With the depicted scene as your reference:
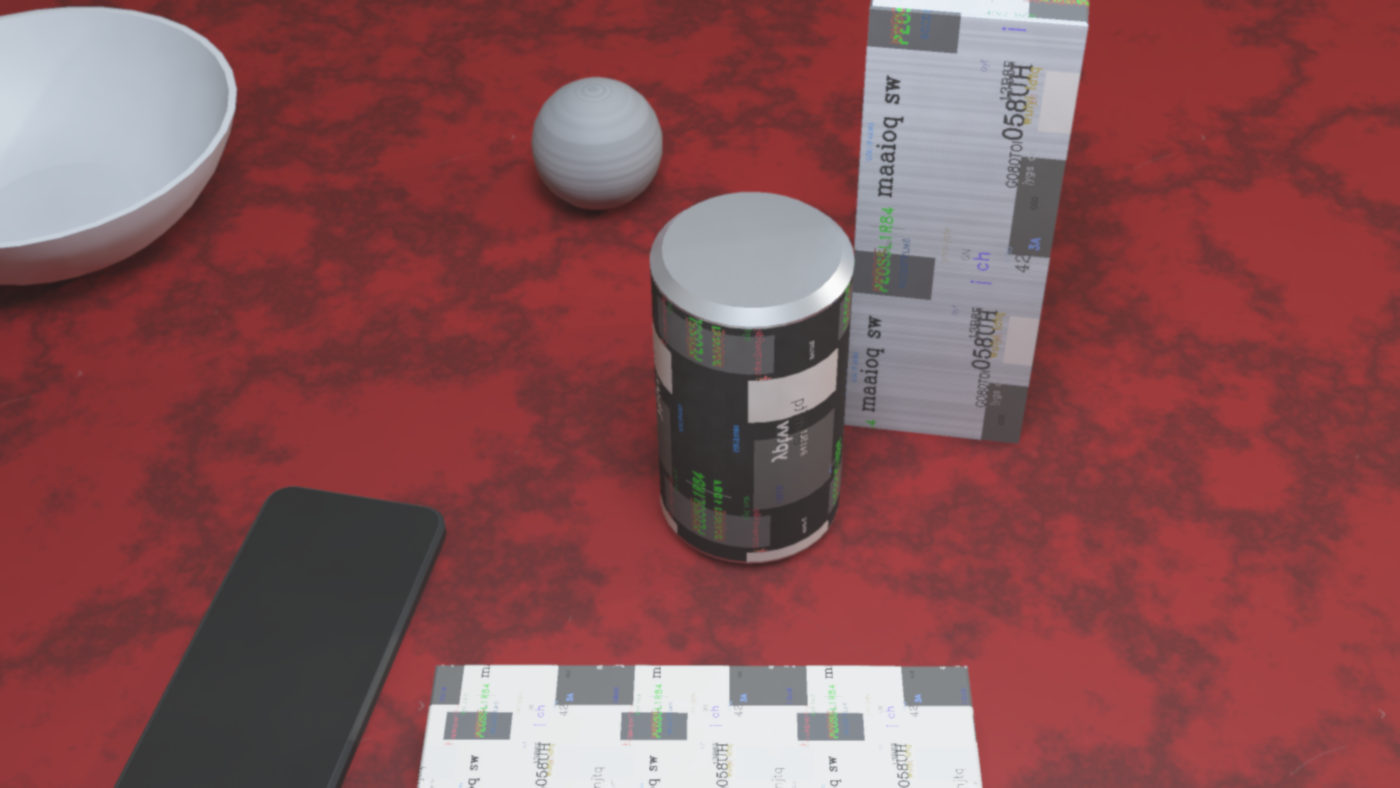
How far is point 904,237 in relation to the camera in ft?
1.979

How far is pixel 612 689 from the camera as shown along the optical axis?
0.543 meters

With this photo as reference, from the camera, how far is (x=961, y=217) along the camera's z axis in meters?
0.593

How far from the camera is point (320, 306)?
727 millimetres

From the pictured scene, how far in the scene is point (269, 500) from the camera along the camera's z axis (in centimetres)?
63.8

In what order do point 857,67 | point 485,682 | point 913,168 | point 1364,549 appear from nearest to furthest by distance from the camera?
point 485,682
point 913,168
point 1364,549
point 857,67

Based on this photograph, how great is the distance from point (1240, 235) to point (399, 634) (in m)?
0.400

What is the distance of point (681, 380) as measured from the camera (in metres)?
0.569

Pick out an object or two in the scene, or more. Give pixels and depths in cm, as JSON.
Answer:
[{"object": "can", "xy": [751, 373], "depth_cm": 55.3}]

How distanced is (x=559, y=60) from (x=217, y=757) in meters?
0.415

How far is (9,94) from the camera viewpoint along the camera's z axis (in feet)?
2.607

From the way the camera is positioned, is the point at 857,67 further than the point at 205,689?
Yes

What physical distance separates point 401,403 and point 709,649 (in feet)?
0.561

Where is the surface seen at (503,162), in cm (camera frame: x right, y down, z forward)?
(-9.0, -10.6, 79.6)

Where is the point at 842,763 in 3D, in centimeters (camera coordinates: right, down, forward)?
(4.3, 11.1, 52.2)

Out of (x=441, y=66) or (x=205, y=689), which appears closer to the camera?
(x=205, y=689)

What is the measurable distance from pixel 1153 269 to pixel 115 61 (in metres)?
0.474

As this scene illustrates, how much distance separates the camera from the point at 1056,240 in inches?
29.55
